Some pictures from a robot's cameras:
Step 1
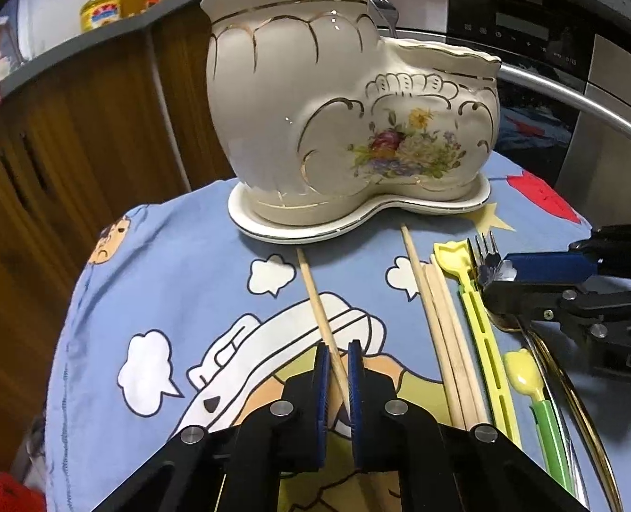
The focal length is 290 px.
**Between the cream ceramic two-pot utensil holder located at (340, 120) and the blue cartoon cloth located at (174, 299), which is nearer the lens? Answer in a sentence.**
The cream ceramic two-pot utensil holder is nearer.

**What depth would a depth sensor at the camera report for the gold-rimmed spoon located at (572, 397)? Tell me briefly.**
Roughly 8.4 centimetres.

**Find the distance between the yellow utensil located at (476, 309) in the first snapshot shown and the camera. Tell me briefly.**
Around 13.1 centimetres.

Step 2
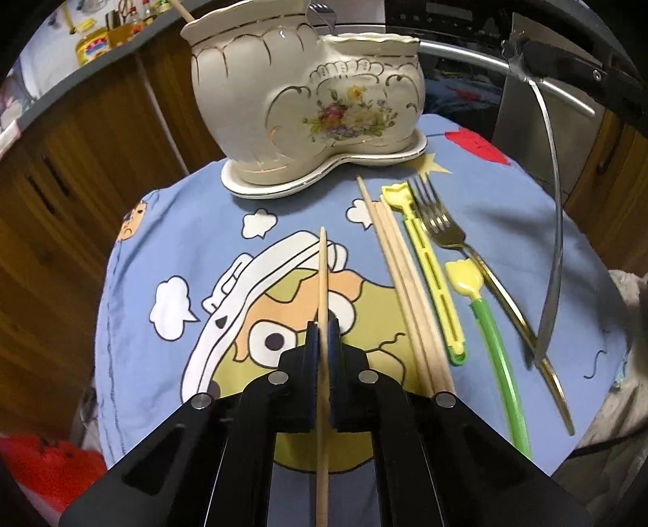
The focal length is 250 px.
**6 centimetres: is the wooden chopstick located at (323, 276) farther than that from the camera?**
Yes.

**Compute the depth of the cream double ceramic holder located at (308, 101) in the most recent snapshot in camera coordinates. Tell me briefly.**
Looks like 12.5 centimetres.

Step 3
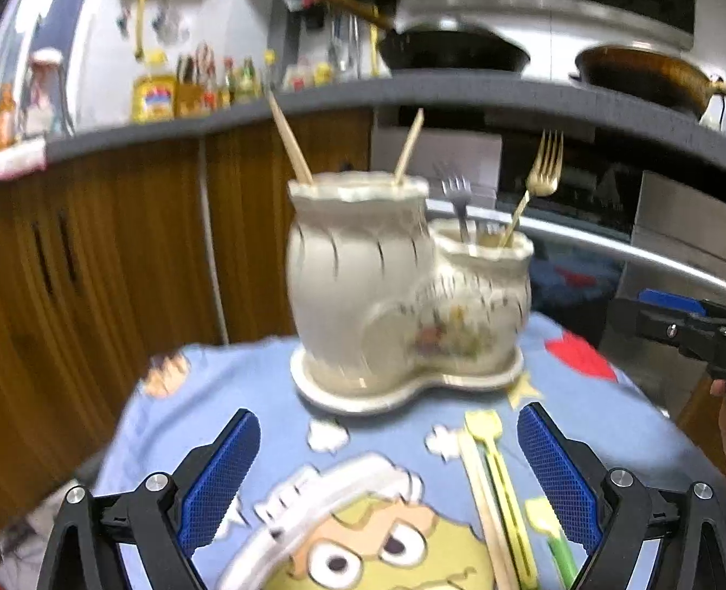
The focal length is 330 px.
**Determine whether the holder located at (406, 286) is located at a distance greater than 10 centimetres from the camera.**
Yes.

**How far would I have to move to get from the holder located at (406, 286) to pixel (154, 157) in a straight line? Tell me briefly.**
Around 71.6 centimetres, point to point.

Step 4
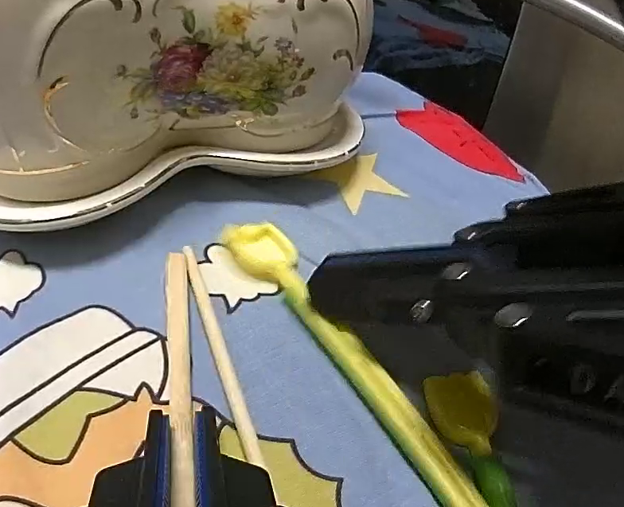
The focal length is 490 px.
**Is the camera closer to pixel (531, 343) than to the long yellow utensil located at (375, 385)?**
Yes.

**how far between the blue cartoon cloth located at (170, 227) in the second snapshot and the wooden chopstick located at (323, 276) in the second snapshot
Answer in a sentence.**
The distance is about 14.1 centimetres.

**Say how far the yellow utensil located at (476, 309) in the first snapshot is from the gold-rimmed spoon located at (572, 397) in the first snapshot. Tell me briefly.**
Roughly 7.2 centimetres in a straight line.

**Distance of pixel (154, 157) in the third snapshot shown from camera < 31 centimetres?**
No.

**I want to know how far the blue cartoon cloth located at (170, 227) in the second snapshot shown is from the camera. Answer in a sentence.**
That's 18.3 centimetres.

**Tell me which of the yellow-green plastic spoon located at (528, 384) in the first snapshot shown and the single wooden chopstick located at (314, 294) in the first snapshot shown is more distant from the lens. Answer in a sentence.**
The single wooden chopstick lies farther out.

